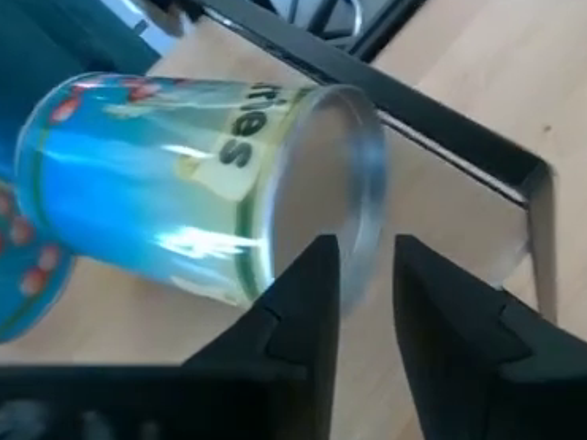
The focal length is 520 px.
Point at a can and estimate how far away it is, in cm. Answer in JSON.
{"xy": [187, 175], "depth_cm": 12.0}
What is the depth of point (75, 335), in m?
0.194
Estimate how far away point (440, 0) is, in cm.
40.5
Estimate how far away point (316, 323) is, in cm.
7.0
